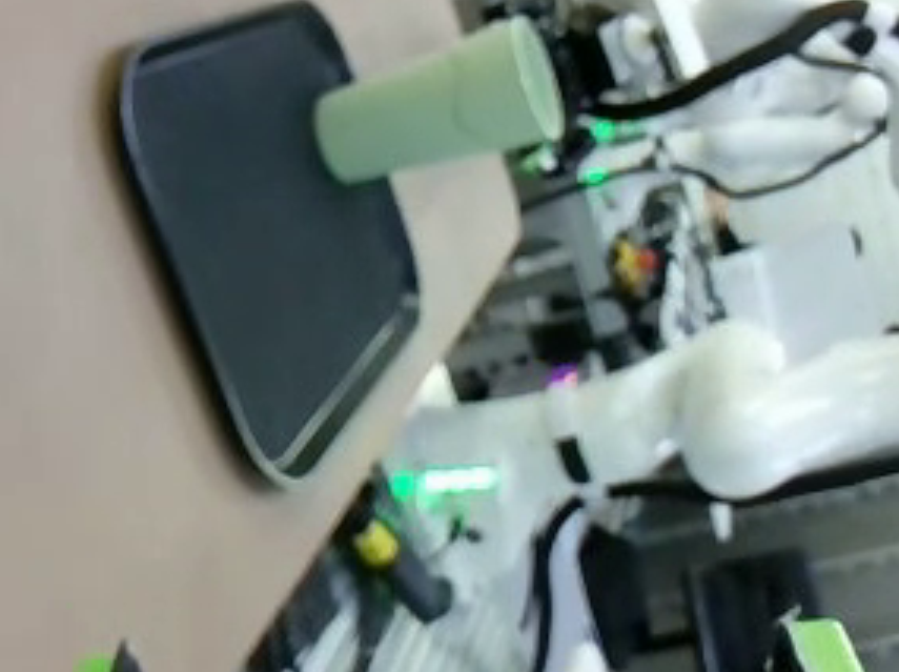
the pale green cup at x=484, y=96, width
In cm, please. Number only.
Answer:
6.9
